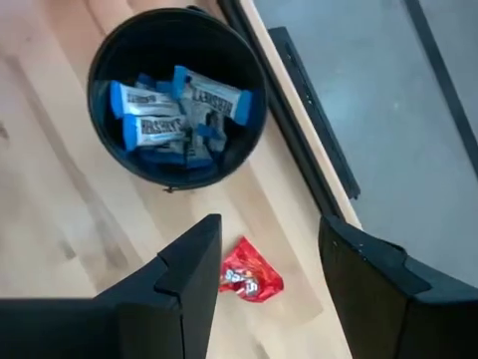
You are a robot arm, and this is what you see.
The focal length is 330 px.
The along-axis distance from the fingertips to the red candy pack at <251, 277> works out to 0.214 m.
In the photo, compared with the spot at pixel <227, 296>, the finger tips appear higher.
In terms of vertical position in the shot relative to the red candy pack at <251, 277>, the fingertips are further up.
